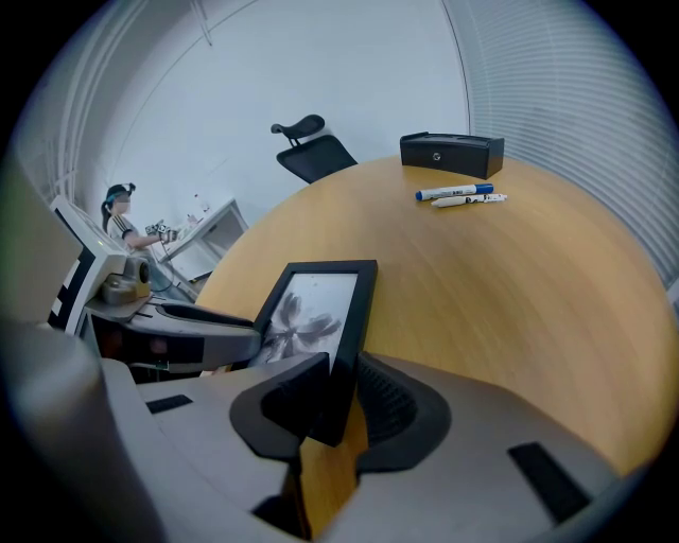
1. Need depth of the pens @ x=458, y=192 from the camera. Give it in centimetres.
Estimated at 22.0cm.
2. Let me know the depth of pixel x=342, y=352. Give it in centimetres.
About 12.0cm.
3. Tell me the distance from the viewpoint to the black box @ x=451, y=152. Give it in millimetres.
Maybe 277mm.
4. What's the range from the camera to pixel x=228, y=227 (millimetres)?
1494mm from the camera.
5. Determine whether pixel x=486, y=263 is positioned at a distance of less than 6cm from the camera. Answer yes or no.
No.
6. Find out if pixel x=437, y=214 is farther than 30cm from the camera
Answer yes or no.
No.
